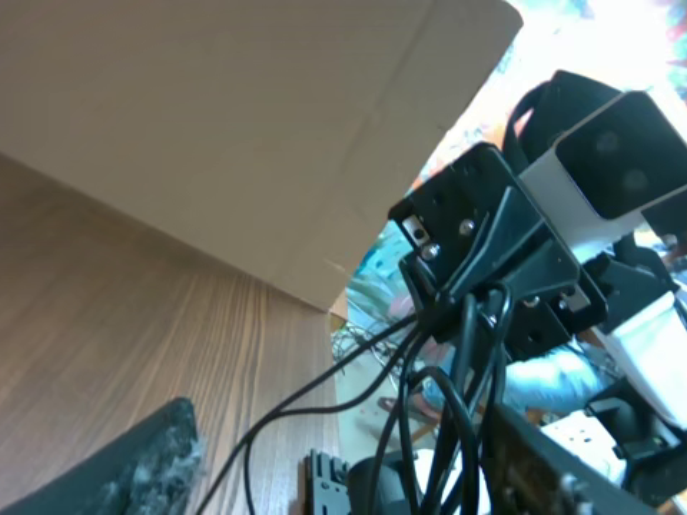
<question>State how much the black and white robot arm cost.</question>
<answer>Can't tell from the photo.</answer>
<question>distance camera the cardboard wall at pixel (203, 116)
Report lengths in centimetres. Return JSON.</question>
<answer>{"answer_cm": 80.4}</answer>
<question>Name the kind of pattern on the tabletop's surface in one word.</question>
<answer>Woodgrain</answer>
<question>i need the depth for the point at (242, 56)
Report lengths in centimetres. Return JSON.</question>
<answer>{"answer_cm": 76.7}</answer>
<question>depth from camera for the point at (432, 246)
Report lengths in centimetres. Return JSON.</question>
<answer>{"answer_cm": 22.1}</answer>
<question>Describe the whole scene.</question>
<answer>A brown tabletop fills the left side, with a plain cardboard panel standing along its far edge. On the right is a black and white robotic arm with dark cables looping from it, and behind it is a bright, cluttered, blurry background. Parts of a dark gripper show along the bottom edge.</answer>
